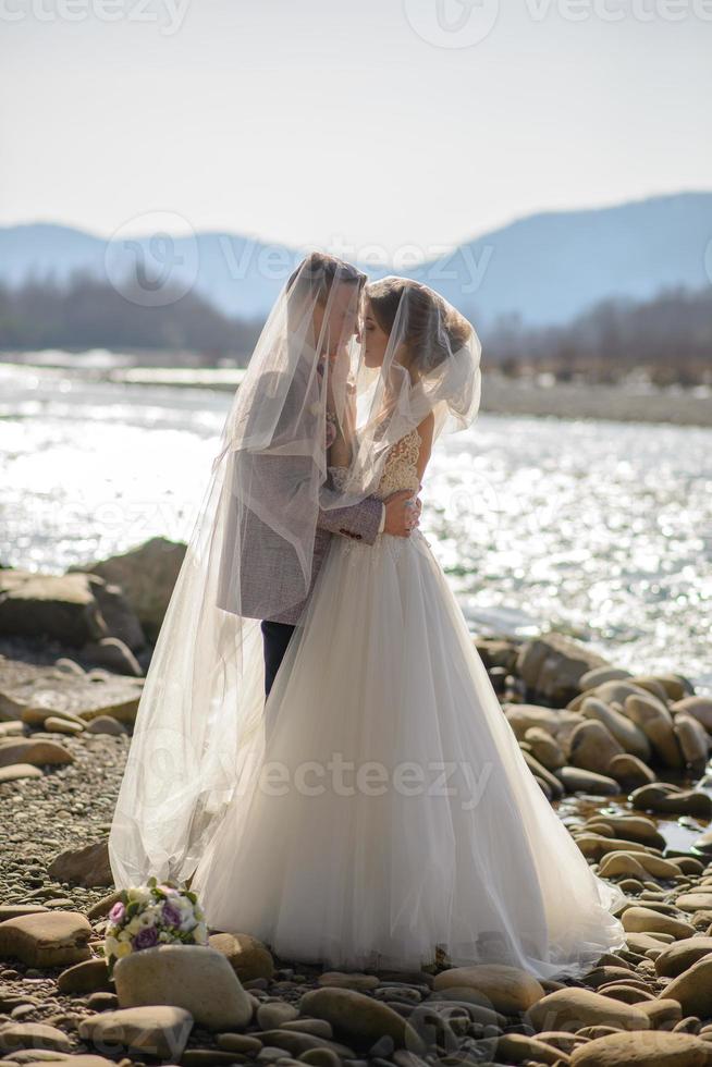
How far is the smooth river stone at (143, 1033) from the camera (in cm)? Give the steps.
Endpoints: (80, 1023), (189, 1036)
Actual size ≈ 29.5 cm
Size in pixels = sqrt((189 - 80)^2 + (1036 - 1023)^2) = 110 px
Focal length ≈ 1200 px
Depth = focal length * actual size / size in pixels = 1200 * 29.5 / 110 = 321.8 cm
